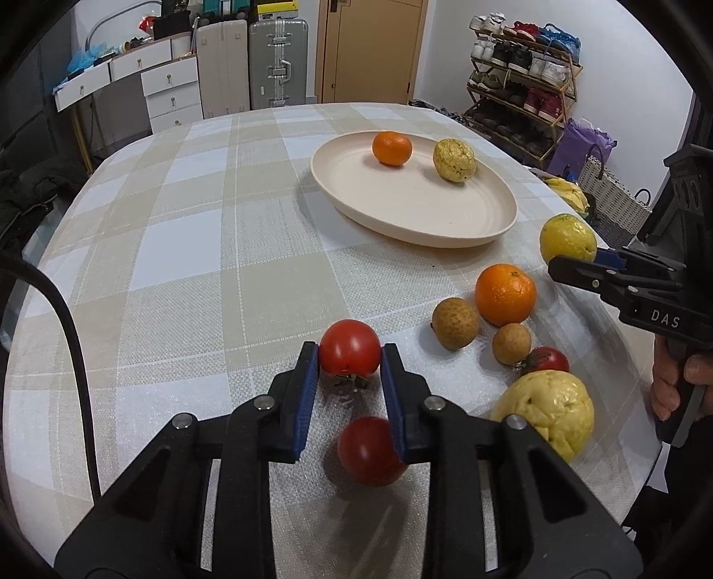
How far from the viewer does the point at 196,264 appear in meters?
0.203

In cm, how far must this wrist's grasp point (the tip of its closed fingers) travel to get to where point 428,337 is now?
7.4

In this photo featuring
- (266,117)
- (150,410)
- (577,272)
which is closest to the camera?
(150,410)

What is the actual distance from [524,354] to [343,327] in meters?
0.124

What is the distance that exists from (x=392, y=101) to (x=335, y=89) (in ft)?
2.589

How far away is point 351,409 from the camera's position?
0.144 metres

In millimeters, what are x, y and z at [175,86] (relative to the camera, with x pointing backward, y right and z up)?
(-1202, -1164, 1290)

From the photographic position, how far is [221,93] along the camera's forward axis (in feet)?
4.648

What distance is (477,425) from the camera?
0.223ft

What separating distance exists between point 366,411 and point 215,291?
13.5cm

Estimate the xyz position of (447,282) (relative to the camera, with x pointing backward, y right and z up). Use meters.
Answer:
(-0.215, 0.080, -0.002)

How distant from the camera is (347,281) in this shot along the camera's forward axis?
0.206 metres

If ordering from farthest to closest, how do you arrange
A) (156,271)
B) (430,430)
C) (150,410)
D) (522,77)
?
(522,77) → (156,271) → (150,410) → (430,430)

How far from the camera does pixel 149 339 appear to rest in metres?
0.154

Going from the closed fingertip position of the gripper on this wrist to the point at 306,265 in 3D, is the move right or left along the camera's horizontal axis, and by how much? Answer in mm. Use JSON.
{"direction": "left", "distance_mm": 33}

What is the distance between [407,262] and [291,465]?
173 mm

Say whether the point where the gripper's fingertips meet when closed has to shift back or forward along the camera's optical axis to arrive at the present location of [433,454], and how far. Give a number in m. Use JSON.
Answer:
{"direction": "back", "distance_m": 0.068}

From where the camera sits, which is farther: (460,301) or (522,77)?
(522,77)

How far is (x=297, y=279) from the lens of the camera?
0.203 m

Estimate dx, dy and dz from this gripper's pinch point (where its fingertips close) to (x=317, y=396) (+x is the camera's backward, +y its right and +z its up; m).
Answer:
(-0.017, -0.018, -0.032)

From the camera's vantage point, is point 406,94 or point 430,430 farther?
point 406,94

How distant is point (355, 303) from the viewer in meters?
0.194

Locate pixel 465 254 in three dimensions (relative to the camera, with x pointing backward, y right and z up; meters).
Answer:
(-0.240, 0.108, 0.024)

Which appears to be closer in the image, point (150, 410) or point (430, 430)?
point (430, 430)

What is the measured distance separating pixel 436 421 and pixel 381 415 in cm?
8.4

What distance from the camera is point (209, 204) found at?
25.7 cm

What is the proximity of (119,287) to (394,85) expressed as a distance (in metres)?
3.570
